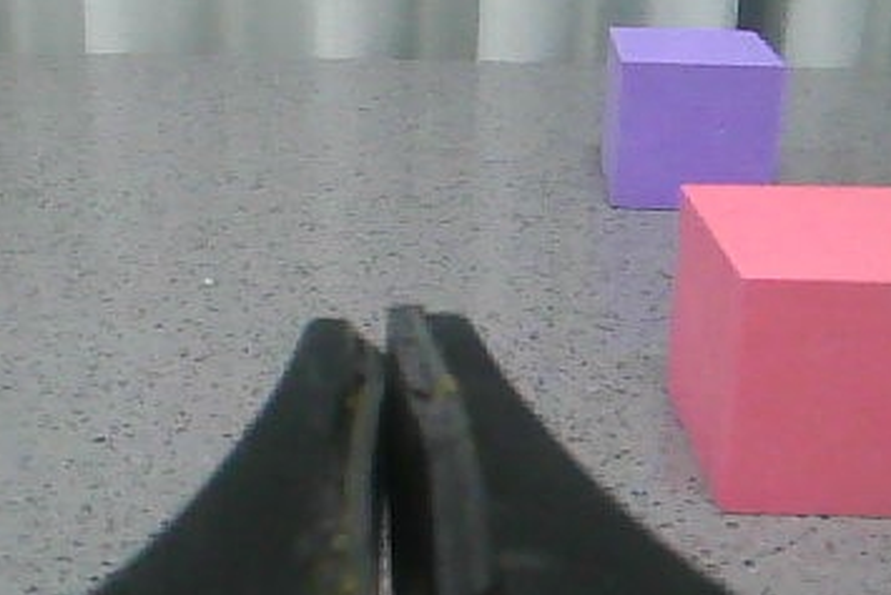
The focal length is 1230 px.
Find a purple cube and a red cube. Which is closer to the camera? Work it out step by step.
Purple cube: pixel (693, 96), depth ≈ 46.8 cm
Red cube: pixel (839, 317), depth ≈ 27.8 cm
Compare the depths: 27.8 < 46.8
Closer to the camera: red cube
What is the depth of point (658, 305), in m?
0.401
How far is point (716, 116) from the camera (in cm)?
47.0
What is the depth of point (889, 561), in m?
0.276
